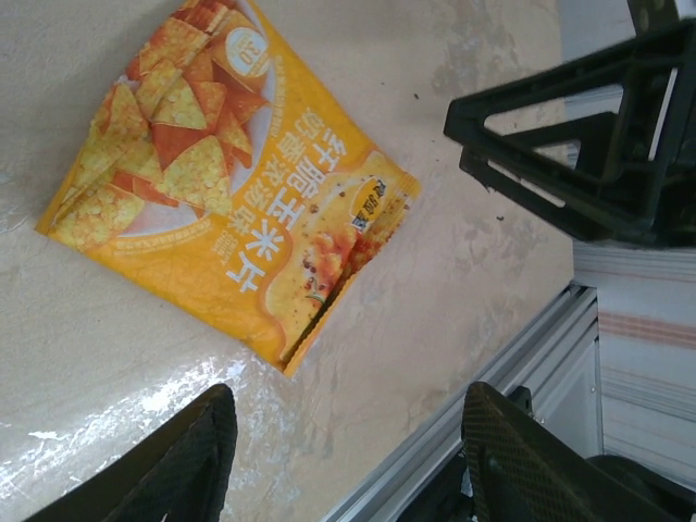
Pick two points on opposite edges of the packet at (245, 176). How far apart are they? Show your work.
Real size ≈ 14.2 cm
Edges: (107, 93), (375, 254)
Size in pixels = √((375 − 107)² + (254 − 93)²) = 313 px
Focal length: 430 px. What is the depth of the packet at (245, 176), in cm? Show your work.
Distance = focal length × real size ÷ size in pixels = 430 × 14.2 ÷ 313 = 19.5 cm
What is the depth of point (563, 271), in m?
0.480
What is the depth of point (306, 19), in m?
0.223
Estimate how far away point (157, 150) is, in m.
0.161
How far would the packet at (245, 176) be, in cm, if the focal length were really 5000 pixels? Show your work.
Distance = focal length × real size ÷ size in pixels = 5000 × 14.2 ÷ 313 = 226.8 cm
